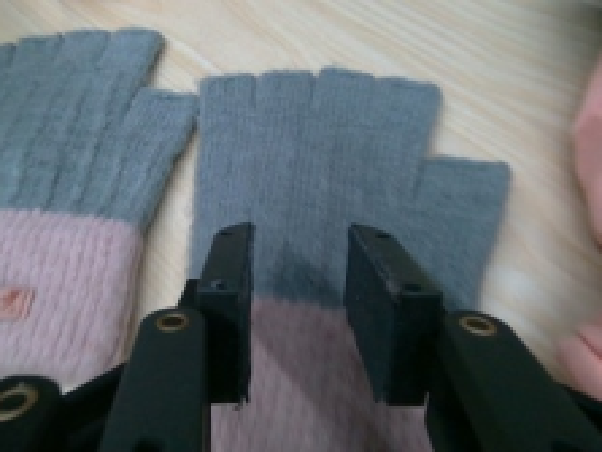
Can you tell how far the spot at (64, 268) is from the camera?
5.5 in.
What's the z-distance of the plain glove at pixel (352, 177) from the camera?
6.0 in.
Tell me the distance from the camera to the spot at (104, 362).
4.9 in.
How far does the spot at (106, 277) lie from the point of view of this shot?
5.4 in.
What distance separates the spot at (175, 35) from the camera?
7.5 in.
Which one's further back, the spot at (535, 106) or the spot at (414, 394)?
The spot at (535, 106).
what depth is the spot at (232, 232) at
3.8 in.
